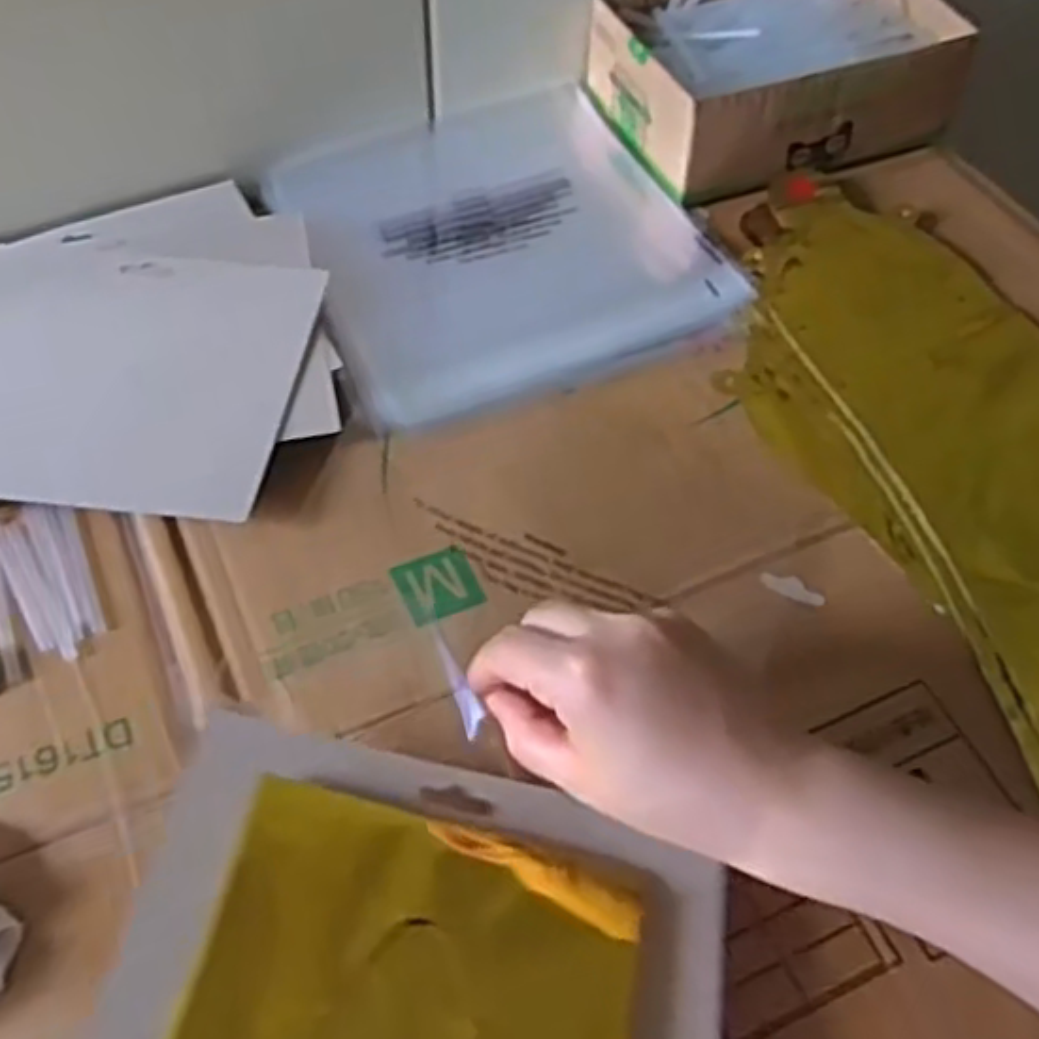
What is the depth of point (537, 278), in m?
0.636
